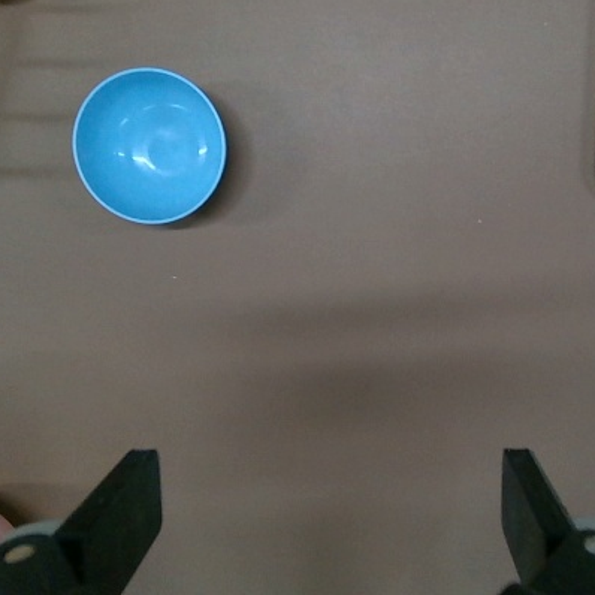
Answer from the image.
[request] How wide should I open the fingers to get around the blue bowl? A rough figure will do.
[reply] Around 0.13 m, I'd say.
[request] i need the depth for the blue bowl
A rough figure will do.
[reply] Looks like 0.54 m.
